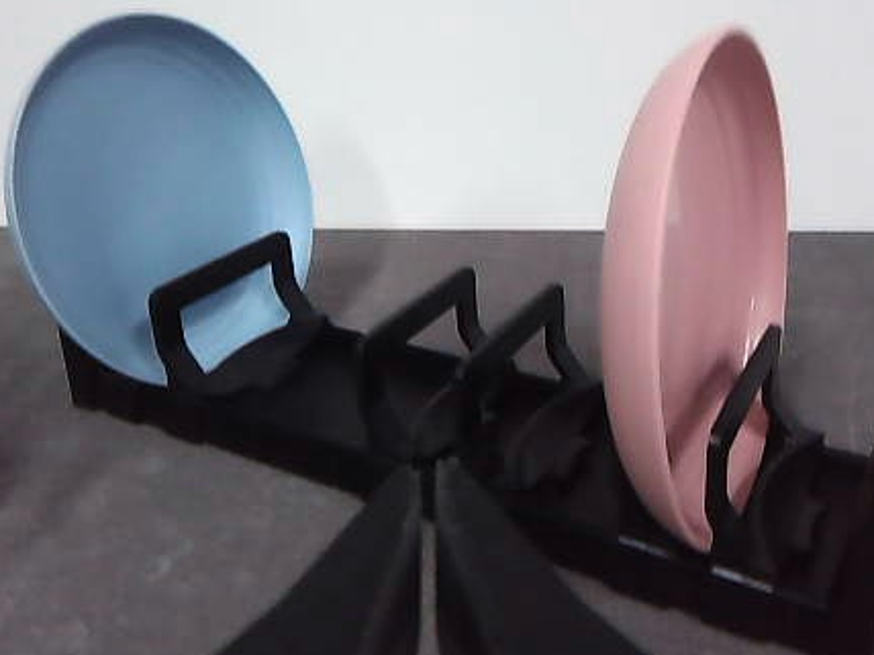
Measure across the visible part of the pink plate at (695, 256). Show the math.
True size ≈ 17.5 cm
Opposite edges: (693, 45), (693, 545)
Size in pixels = 545 - 45 = 500 px
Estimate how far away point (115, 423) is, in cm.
49.2
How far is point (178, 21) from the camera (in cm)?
50.0
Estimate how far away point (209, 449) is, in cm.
46.6
